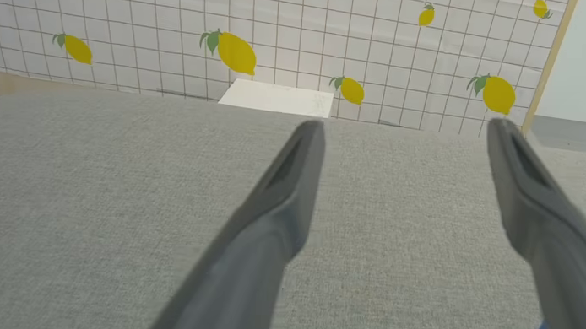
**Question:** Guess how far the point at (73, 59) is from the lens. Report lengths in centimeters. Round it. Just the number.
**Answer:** 99

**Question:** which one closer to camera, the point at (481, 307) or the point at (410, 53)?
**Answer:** point at (481, 307)

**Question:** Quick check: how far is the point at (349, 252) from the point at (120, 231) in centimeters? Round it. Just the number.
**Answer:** 14

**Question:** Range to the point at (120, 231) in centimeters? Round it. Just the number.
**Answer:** 28

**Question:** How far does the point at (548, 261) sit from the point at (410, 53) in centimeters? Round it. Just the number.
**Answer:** 83

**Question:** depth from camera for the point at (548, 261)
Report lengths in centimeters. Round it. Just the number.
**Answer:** 7

